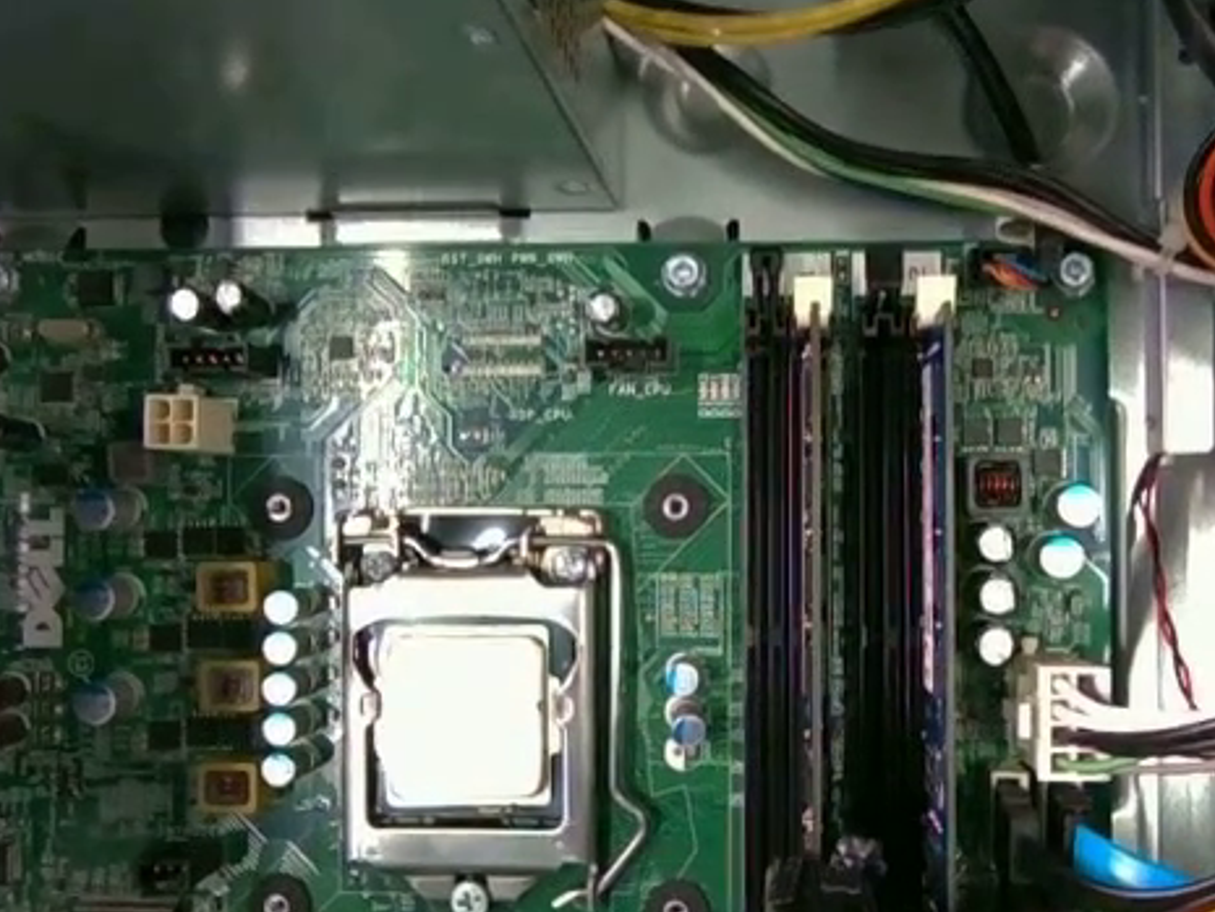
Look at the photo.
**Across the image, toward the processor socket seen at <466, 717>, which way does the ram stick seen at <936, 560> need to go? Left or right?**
left

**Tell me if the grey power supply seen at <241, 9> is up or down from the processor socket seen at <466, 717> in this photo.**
up

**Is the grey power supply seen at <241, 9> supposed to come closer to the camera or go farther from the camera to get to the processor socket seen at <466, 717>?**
farther

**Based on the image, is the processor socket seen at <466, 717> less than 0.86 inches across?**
no

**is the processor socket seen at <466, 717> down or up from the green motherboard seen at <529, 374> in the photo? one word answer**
down

